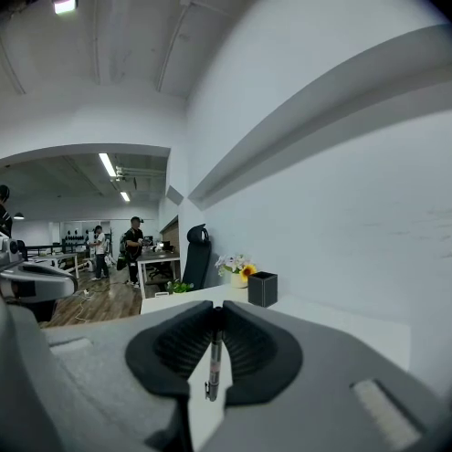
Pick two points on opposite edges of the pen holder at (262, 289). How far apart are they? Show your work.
True size ≈ 11.7 cm
Edge pixels: (247, 289), (277, 289)
Size in pixels = 277 - 247 = 30 px
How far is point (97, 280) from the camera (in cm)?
293.0
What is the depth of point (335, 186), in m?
0.383
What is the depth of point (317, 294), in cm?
44.3
